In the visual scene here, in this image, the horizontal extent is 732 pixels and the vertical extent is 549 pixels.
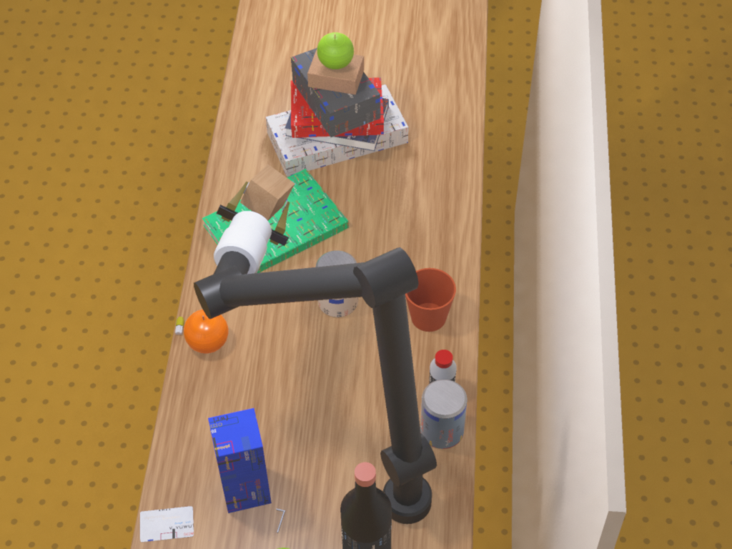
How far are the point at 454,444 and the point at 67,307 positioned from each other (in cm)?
156.1

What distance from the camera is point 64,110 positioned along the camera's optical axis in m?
3.82

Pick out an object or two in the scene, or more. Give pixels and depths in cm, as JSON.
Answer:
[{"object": "cube", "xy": [267, 192], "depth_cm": 208.4}, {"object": "bottle", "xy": [366, 513], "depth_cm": 185.8}]

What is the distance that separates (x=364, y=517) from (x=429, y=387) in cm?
31.8

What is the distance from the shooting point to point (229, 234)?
199.1cm

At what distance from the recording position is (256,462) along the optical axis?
199.0 centimetres

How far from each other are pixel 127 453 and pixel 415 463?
1348mm

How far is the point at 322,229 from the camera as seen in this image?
95.51 inches

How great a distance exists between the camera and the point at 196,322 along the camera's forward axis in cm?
224.1

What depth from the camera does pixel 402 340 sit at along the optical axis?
1.78 metres

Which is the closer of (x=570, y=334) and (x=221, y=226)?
(x=570, y=334)

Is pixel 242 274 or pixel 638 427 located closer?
pixel 242 274

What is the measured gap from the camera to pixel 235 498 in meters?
2.06

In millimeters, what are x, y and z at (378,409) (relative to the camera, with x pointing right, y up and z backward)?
(22, -232, -2215)

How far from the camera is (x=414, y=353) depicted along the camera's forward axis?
228.3 centimetres

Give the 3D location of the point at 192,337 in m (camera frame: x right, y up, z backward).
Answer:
(-0.302, -0.109, -2.239)

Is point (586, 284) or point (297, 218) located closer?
point (586, 284)

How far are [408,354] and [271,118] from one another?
2.970 feet
